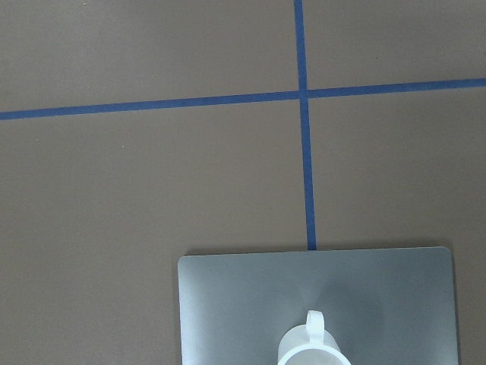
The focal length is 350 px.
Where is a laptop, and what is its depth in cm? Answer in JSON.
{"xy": [228, 304], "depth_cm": 40.2}
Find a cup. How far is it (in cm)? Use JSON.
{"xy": [313, 347], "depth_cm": 33.0}
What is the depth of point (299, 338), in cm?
35.6
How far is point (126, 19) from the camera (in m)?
0.434
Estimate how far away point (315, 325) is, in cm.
33.8
